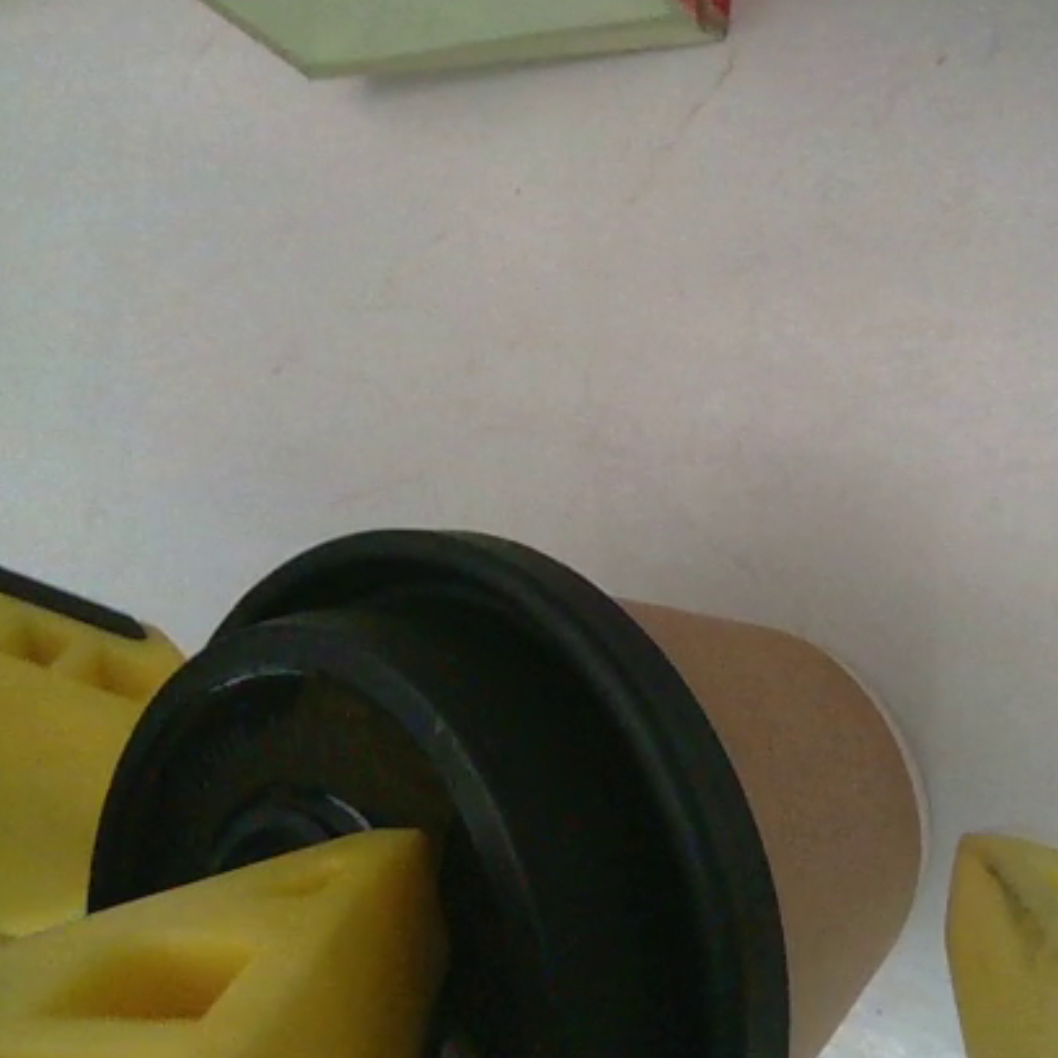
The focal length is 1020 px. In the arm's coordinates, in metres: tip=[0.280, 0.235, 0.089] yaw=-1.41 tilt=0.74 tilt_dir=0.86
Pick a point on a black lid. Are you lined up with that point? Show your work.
Black lid: at (441, 681)
Spot straight below the gripper: (694, 883)
Error right in the picture ≈ -0.017 m
Error up in the picture ≈ 0.019 m
Picture right, in the arm's axes = (cos(yaw), sin(yaw)) = (cos(-1.41), sin(-1.41)) = (0.160, -0.987)
Picture up, in the arm's axes = (-sin(yaw), cos(yaw)) = (0.987, 0.160)
Move = error right × picture right + error up × picture up = -0.017 × (0.160, -0.987) + 0.019 × (0.987, 0.160) = (0.016, 0.020) m
Goal = tip + move = (0.280, 0.235) + (0.016, 0.020) = (0.296, 0.255) m
Distance to move = √(0.016² + 0.020²) = 0.026 m
Lined up (within 0.02 m)? 0.026 ≥ 0.02, so no
